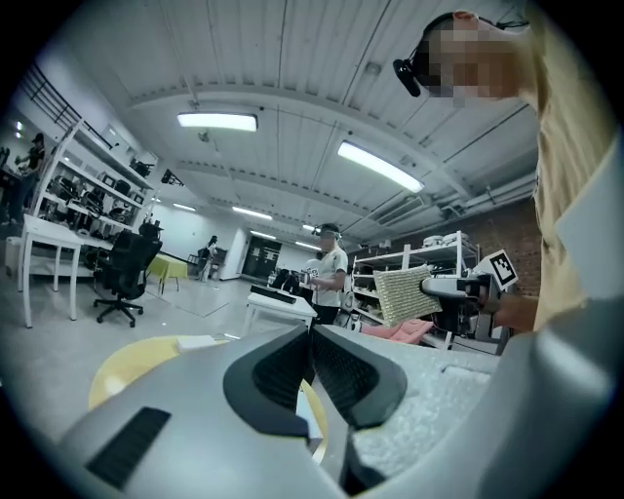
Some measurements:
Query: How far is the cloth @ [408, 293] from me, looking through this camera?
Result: 0.21 meters from the camera.
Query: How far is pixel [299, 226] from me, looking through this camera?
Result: 4.98 meters from the camera.
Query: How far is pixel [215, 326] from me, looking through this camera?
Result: 1.96 meters from the camera.
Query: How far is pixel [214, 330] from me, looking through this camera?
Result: 1.79 meters from the camera.
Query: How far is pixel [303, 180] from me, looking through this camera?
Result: 2.98 meters from the camera.
